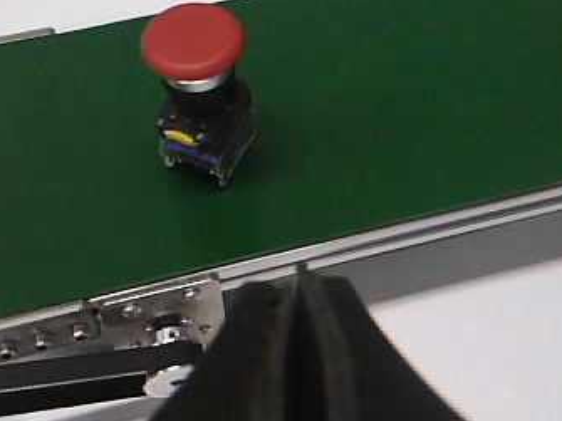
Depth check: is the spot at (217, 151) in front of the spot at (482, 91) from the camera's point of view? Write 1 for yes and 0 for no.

1

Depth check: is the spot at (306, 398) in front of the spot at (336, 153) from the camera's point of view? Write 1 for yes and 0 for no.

1

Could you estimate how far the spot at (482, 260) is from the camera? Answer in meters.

0.385 m

